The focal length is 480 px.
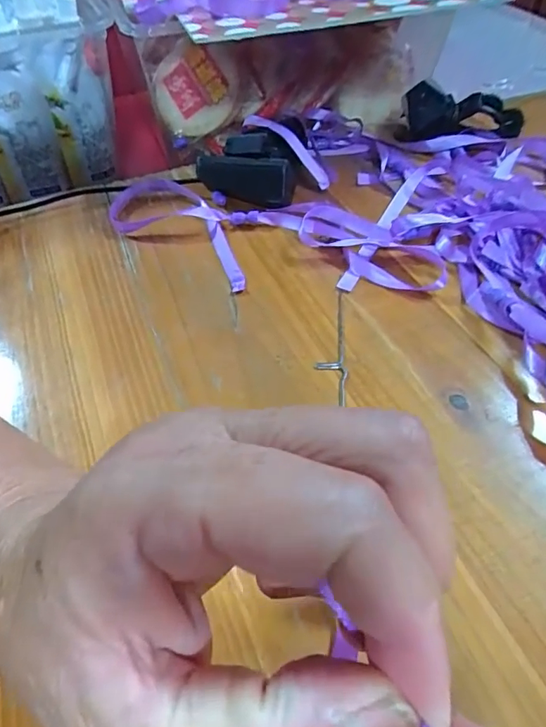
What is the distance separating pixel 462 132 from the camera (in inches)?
15.73

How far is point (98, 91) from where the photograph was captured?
436 millimetres

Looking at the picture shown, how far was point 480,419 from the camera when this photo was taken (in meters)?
0.235

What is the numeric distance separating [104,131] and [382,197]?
25.9 centimetres

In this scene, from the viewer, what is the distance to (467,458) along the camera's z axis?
8.66 inches

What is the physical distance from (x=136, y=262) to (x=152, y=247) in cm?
1.7

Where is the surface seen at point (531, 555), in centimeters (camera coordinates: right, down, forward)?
(10.3, 7.7, 19.2)

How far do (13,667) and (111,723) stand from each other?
0.028m

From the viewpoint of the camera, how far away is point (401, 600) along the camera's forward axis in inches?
3.10

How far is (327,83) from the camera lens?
43.8 centimetres

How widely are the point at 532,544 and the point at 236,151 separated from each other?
29.9 cm

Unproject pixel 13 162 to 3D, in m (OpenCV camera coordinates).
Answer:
(-0.222, -0.172, 0.411)

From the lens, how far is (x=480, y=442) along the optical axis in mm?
226

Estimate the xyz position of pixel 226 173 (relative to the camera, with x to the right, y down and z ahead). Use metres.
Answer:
(-0.034, -0.138, 0.348)

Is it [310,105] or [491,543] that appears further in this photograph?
[310,105]

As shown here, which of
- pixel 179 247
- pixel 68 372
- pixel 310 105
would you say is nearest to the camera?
pixel 68 372

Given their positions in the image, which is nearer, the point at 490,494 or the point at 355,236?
the point at 490,494

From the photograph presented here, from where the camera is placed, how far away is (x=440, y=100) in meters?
0.397

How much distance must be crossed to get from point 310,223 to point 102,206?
6.40 inches

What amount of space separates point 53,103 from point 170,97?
9.7 cm

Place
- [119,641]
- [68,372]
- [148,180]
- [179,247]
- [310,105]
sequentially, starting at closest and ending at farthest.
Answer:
1. [119,641]
2. [68,372]
3. [179,247]
4. [148,180]
5. [310,105]

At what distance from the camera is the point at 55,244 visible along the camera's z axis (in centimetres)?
33.8

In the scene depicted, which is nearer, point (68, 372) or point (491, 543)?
point (491, 543)
